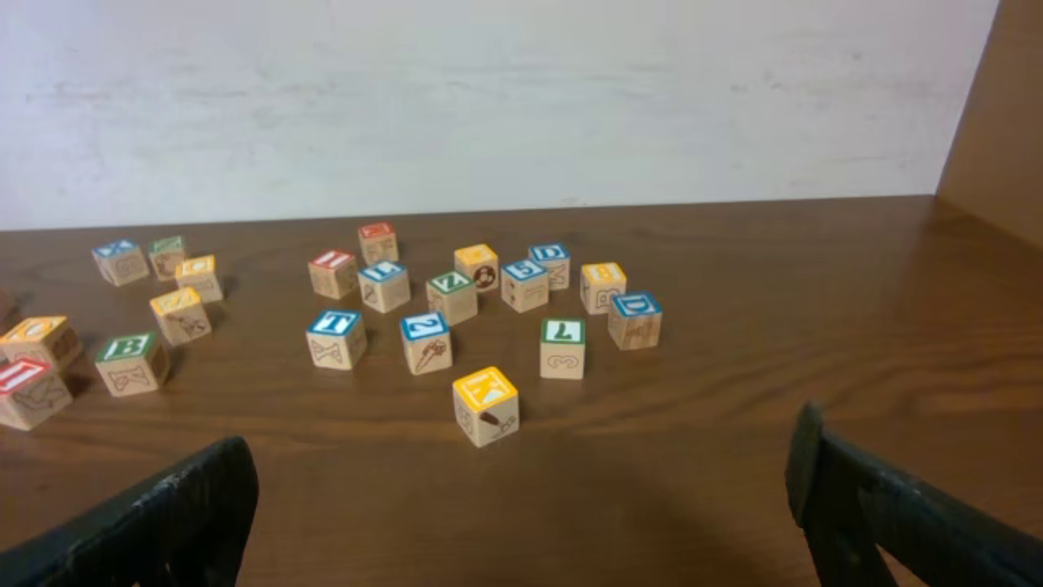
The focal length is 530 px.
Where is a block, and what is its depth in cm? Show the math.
Position in the image: (483, 392)
Edge pixels: (473, 373), (500, 438)
Span in pixels = √((500 − 473)² + (438 − 373)²) = 70 px
Real span ≈ 4.1 cm
Distance from the camera = focal length × real span / span in pixels = 530 × 4.1 / 70 = 31.0 cm
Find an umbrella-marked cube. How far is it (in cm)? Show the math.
Position in the image: (35, 393)
Edge pixels: (36, 361), (36, 424)
Span in pixels = 424 − 361 = 63 px
Real span ≈ 4.0 cm
Distance from the camera = focal length × real span / span in pixels = 530 × 4.0 / 63 = 33.7 cm
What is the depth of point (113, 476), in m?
0.298
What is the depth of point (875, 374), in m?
0.362
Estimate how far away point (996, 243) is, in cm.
52.8
